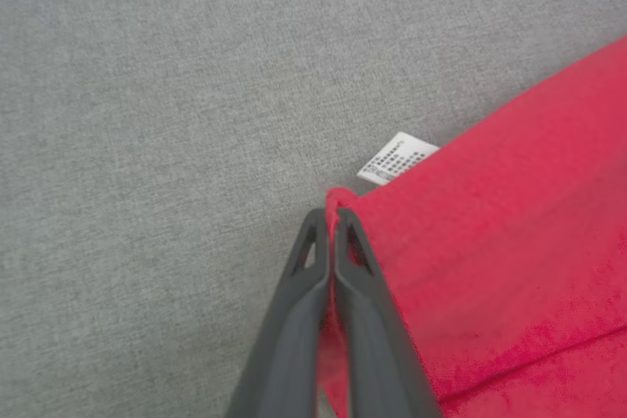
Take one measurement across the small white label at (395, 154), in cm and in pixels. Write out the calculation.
True span ≈ 3.4 cm
Endpoints: (361, 178), (420, 139)
Apparent span = √((420 - 361)² + (178 - 139)²) = 71 px
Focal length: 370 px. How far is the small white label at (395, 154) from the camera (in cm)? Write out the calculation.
Depth = focal length × true span / apparent span = 370 × 3.4 / 71 = 17.7 cm
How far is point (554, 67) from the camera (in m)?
0.196
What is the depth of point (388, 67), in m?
0.188
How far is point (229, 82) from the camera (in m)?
0.179
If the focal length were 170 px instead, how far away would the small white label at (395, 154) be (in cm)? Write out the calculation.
Depth = focal length × true span / apparent span = 170 × 3.4 / 71 = 8.1 cm
